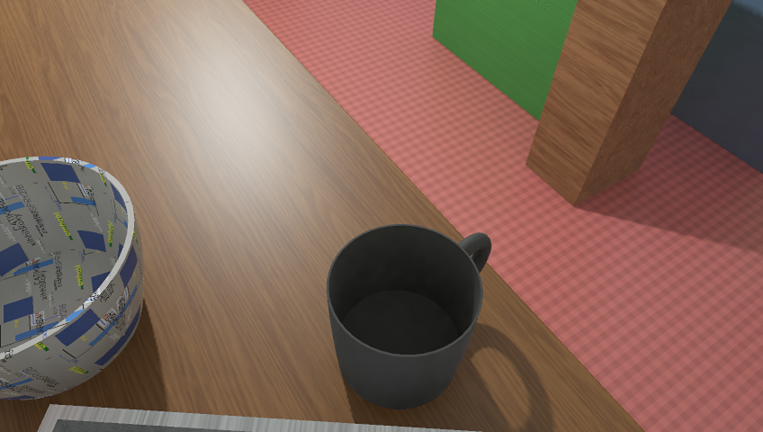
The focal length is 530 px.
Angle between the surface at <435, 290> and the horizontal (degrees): 87°
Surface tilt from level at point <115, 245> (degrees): 72°
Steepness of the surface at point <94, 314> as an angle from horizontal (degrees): 84°
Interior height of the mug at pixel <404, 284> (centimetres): 6 cm
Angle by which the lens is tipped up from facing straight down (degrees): 40°
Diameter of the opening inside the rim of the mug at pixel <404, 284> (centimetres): 8 cm
